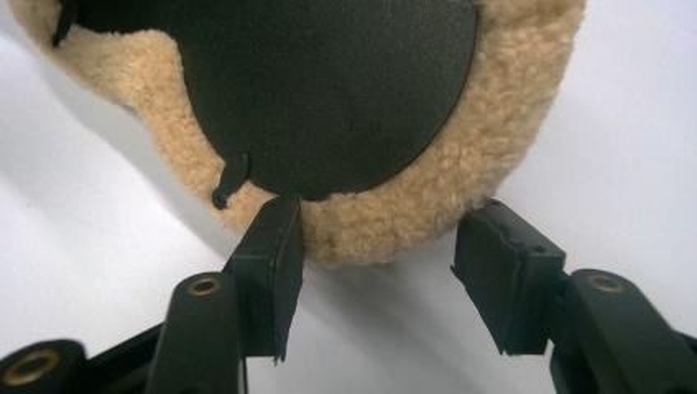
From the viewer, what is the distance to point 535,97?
0.076m

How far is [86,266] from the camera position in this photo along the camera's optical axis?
12.9cm

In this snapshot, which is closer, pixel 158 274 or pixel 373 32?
pixel 373 32

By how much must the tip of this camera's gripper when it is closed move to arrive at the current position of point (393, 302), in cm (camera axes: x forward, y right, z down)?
(1.8, 0.8, 3.2)

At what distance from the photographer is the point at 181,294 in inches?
2.48

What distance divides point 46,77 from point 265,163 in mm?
126

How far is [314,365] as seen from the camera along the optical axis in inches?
4.81

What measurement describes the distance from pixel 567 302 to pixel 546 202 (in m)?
0.094

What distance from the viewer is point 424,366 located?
4.88 inches

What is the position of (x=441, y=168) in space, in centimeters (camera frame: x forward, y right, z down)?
(8.4, 2.2, -0.7)

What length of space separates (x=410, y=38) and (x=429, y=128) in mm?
22

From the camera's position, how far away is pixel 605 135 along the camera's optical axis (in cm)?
16.2

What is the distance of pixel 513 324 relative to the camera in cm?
7.1

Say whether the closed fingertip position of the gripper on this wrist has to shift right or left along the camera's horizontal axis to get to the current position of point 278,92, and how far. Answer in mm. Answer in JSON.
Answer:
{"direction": "left", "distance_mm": 28}

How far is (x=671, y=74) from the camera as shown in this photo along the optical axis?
0.581ft

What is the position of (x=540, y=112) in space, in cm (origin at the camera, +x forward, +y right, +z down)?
(7.7, 4.2, -1.8)

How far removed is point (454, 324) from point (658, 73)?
16.5 cm

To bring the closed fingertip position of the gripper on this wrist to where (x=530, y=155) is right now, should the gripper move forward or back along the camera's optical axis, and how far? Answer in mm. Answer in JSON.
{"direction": "forward", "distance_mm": 43}

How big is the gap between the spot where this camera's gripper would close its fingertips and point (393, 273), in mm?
32

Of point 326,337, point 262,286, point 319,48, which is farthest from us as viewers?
point 326,337

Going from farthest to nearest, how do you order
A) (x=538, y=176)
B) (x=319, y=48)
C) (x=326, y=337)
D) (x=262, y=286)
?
(x=538, y=176) > (x=326, y=337) > (x=319, y=48) > (x=262, y=286)

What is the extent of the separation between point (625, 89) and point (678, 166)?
0.141 ft

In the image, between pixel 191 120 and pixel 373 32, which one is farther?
pixel 191 120

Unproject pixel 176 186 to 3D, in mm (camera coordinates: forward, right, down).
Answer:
(141, -68, -4)

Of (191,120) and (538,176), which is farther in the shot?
(538,176)

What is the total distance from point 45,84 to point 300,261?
0.150 m

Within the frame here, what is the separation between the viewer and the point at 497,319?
0.250 ft
